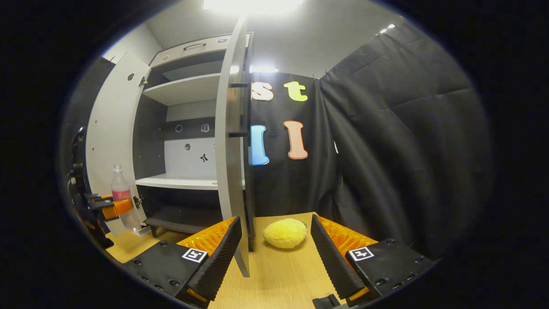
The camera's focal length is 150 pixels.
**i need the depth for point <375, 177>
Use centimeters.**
Somewhere near 64.8cm.

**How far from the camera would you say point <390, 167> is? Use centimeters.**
It's about 55.9cm away.

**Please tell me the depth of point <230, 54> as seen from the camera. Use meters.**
Somewhere near 0.183m.

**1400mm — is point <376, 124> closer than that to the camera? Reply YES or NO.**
YES

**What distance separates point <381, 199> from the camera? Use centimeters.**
Point <381, 199> sits about 57.9cm away.

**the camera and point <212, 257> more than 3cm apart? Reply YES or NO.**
YES

